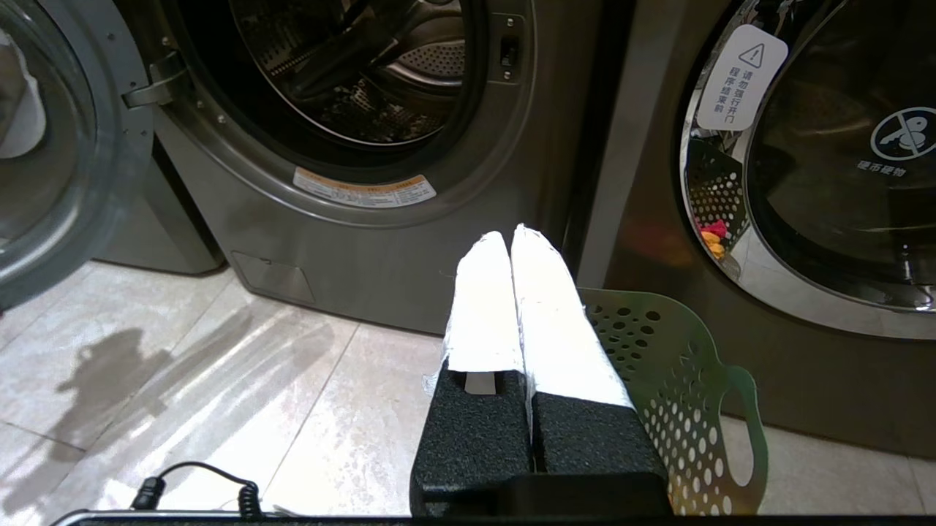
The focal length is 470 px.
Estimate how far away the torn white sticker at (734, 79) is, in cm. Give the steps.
Actual span ≈ 5.4 cm
Edge pixels: (712, 68), (764, 95)
Span in pixels = √((764 - 712)² + (95 - 68)²) = 59 px
Distance from the camera = focal length × actual span / span in pixels = 470 × 5.4 / 59 = 43.0 cm
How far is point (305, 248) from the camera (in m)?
0.86
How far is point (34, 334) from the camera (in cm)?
100.7
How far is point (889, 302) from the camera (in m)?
0.54
